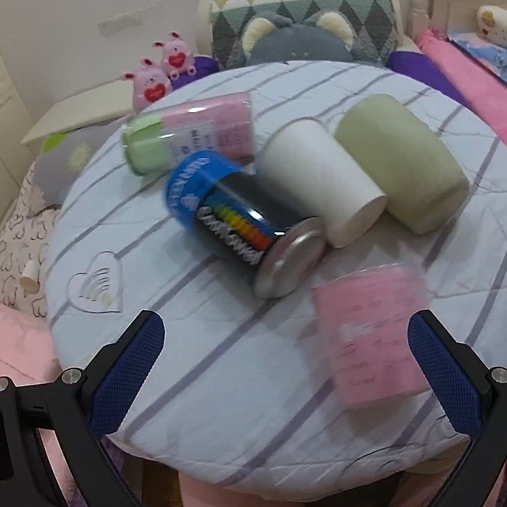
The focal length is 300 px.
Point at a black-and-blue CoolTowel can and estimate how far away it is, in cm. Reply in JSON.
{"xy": [219, 203], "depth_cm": 18.2}
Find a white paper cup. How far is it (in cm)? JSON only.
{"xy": [302, 161], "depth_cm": 20.3}
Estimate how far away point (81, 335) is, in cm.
18.9
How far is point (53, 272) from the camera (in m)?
0.23
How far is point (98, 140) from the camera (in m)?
0.89
